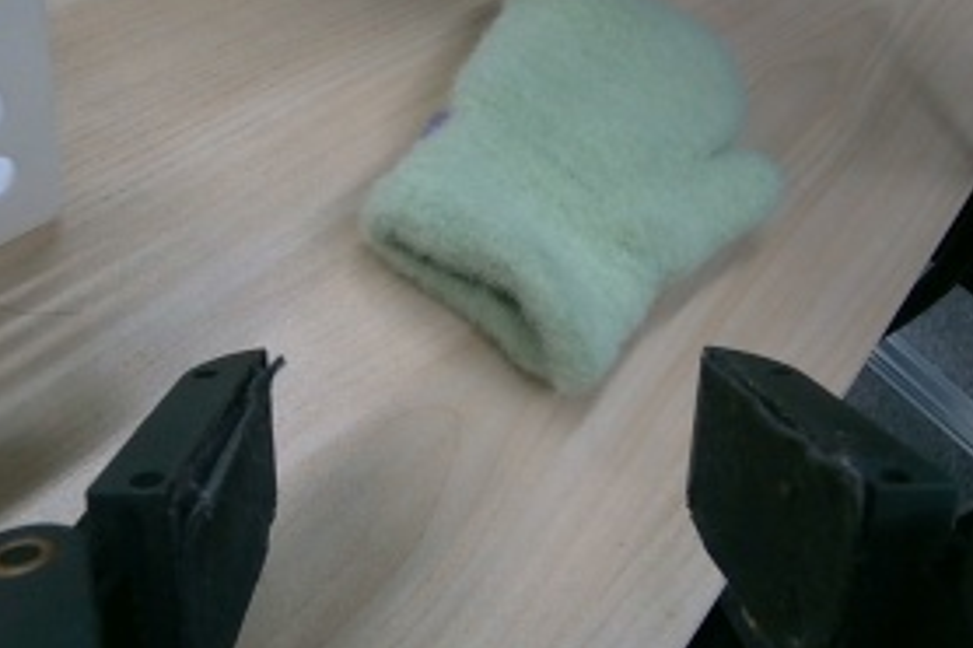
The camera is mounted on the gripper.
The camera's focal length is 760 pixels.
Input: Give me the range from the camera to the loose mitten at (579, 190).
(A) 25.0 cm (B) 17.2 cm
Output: B
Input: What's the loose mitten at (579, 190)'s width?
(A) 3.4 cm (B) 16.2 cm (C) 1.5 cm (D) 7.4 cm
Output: D
